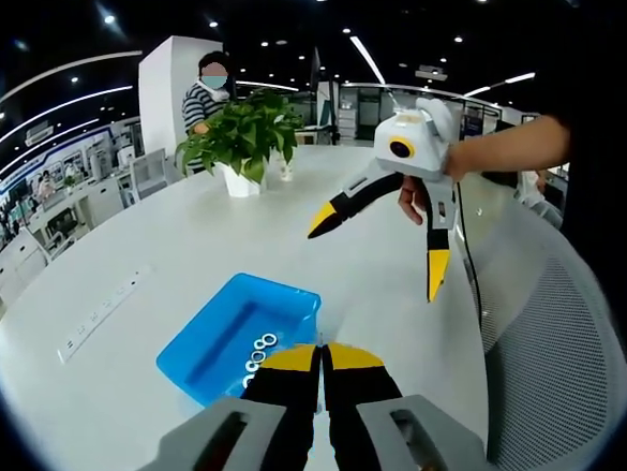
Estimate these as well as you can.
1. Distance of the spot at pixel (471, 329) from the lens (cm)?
Roughly 23.7 cm from the viewpoint.
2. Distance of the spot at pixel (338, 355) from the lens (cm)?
Roughly 9.1 cm from the viewpoint.
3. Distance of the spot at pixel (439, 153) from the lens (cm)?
Roughly 19.3 cm from the viewpoint.
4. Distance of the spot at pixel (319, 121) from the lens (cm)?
Roughly 182.2 cm from the viewpoint.
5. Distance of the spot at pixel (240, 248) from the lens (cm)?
Roughly 44.3 cm from the viewpoint.
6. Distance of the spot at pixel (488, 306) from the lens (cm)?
Roughly 27.0 cm from the viewpoint.
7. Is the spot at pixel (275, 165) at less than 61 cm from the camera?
no
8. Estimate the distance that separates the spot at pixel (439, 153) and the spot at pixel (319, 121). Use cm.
approx 187.2 cm
